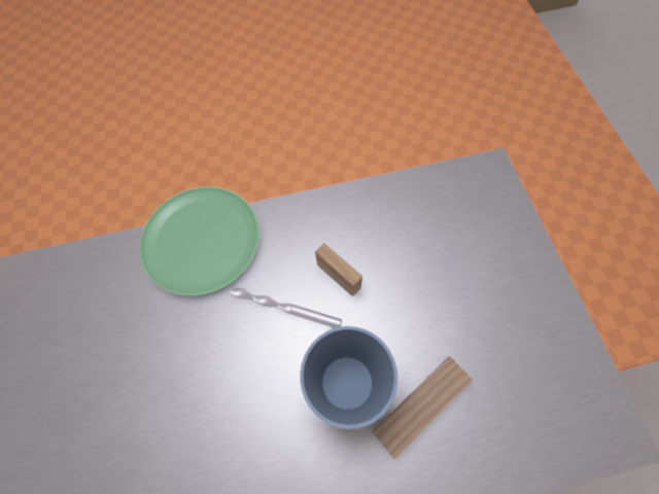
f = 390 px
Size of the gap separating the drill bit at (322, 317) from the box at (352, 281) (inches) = 1.1
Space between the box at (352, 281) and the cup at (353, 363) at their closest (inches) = 2.3
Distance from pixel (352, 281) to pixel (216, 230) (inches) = 7.4
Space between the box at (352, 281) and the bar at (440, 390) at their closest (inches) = 4.5
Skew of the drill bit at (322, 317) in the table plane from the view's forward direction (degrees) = 68
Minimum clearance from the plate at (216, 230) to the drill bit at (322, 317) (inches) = 0.3
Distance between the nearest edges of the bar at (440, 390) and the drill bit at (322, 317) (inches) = 3.8
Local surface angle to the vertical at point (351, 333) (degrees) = 9
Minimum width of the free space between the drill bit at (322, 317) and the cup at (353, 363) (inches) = 1.0
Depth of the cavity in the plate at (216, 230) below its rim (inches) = 0.3
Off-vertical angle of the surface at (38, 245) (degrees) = 88
